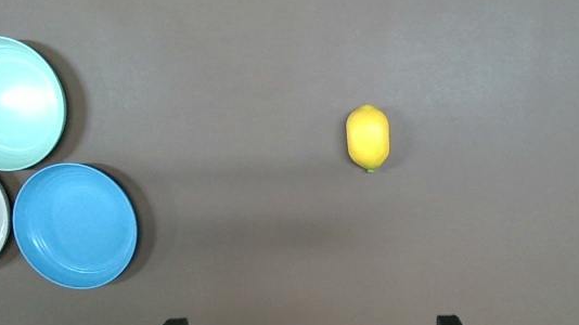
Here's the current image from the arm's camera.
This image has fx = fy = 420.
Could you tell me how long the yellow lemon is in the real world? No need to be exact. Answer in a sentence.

Measured along its longest side, the yellow lemon is about 9 cm.

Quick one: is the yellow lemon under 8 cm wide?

yes

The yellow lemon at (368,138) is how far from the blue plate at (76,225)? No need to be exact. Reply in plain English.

Straight-line distance, the blue plate to the yellow lemon: 48 cm.

